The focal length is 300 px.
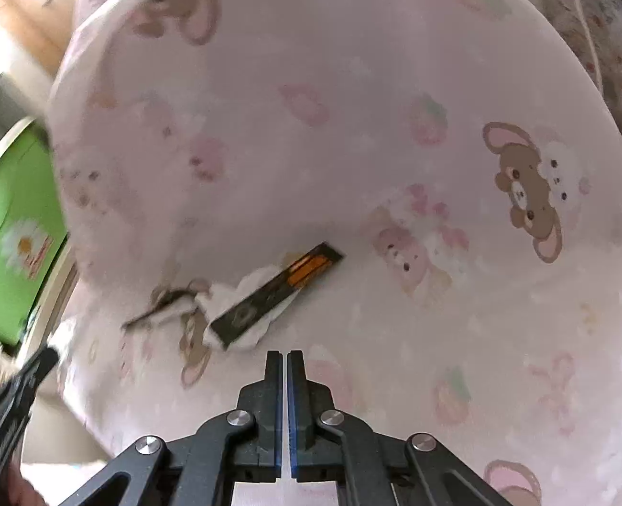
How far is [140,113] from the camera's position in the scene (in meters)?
0.146

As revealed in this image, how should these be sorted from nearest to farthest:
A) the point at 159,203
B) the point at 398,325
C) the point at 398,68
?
the point at 398,68
the point at 398,325
the point at 159,203

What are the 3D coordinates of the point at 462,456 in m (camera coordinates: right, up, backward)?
(0.078, -0.096, -0.104)

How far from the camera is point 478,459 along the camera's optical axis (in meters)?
0.099

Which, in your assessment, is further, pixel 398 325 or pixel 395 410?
pixel 398 325

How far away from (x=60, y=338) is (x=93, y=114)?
18.5 centimetres

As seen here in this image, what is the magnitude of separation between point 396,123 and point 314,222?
0.089 m

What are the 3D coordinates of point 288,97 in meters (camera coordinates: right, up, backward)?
(-0.009, 0.075, -0.127)

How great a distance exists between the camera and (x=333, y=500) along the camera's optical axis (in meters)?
0.112

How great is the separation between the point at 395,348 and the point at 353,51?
5.92 inches

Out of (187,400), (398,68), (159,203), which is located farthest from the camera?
(159,203)

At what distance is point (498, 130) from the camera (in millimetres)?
131

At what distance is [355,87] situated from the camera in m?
0.121

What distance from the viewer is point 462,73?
4.40 inches

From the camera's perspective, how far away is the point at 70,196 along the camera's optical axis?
243 mm

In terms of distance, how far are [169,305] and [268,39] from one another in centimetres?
21.5

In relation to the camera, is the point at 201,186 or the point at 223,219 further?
the point at 223,219

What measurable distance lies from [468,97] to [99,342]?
0.399 m

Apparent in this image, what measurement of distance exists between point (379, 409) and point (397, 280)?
77mm

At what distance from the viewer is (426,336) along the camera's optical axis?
0.149 meters

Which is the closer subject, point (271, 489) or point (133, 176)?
point (271, 489)

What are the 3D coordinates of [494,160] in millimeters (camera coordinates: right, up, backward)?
(109, 57, -144)

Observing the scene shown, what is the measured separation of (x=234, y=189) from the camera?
185 mm
